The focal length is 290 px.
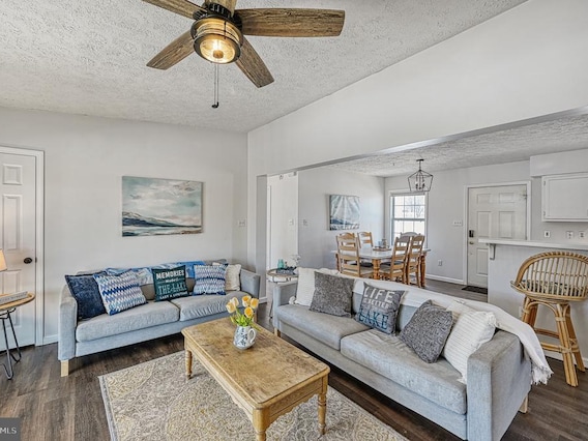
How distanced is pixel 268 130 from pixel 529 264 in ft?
10.9

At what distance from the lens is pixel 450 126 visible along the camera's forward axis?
7.18 ft

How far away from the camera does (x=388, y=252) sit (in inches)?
199

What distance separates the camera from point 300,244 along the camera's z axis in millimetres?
5751

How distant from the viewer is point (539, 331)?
2915 millimetres

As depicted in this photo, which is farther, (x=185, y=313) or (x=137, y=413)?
(x=185, y=313)

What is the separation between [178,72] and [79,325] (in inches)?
96.4

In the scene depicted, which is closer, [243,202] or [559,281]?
[559,281]

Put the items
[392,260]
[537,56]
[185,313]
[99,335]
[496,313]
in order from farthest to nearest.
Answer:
[392,260] → [185,313] → [99,335] → [496,313] → [537,56]

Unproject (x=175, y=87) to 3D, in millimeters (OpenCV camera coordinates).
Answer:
(-1155, -1290, 2744)

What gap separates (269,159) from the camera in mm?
4085

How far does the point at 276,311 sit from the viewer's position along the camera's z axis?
3.18m

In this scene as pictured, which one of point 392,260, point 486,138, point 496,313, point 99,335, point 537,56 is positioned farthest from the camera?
point 392,260

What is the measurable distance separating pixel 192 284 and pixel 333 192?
3.74m

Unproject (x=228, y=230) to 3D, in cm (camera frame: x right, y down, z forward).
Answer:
(-103, 15, 442)

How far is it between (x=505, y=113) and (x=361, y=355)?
6.38 feet

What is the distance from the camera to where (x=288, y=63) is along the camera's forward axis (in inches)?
93.9

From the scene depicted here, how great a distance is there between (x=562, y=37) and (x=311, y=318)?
8.65ft

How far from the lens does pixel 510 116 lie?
1.92 meters

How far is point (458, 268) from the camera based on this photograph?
622 cm

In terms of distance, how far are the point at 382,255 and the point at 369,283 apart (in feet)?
6.41

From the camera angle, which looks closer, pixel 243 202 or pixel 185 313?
pixel 185 313

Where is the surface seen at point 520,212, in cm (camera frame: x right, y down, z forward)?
(411, -14, 547)
